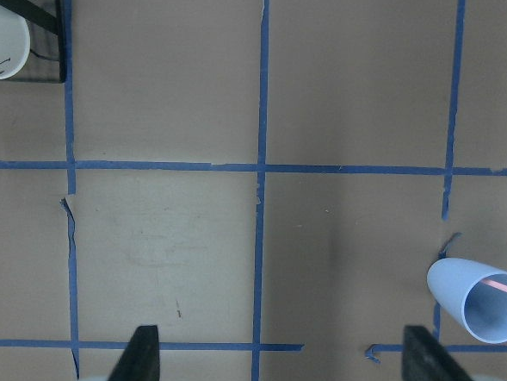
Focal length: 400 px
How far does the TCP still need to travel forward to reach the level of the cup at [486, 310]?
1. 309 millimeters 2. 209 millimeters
1. 309 millimeters

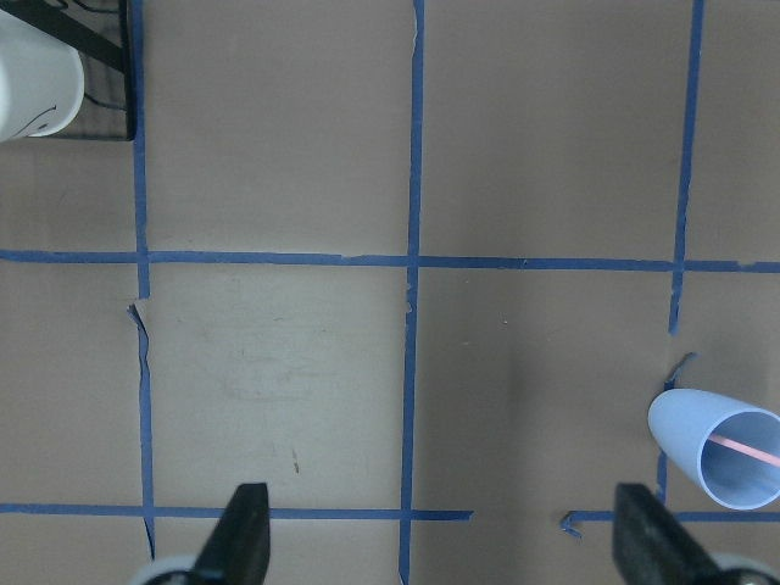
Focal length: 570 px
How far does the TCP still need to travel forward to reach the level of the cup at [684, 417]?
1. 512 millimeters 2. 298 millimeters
2. 298 millimeters

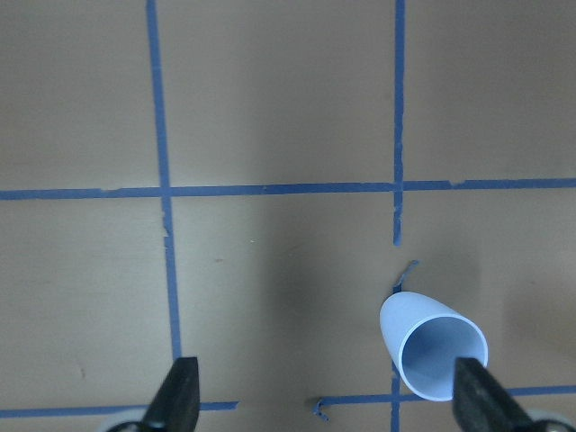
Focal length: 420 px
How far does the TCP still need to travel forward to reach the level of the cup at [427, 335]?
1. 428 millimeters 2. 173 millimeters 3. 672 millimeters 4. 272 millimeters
4. 272 millimeters

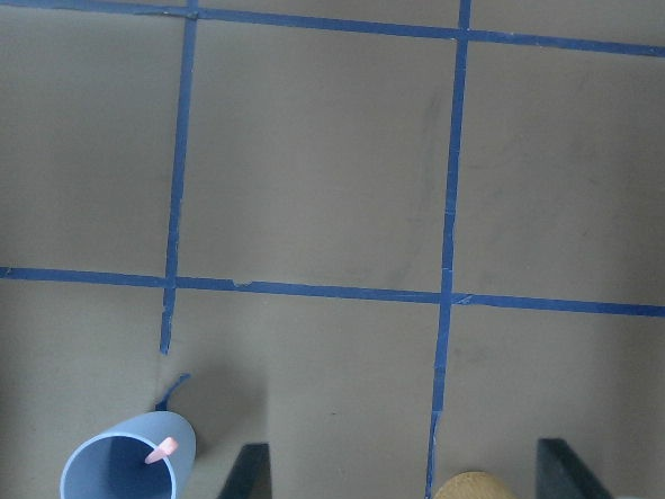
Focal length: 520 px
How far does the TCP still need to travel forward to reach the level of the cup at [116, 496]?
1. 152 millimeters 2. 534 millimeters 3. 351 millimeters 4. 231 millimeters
4. 231 millimeters

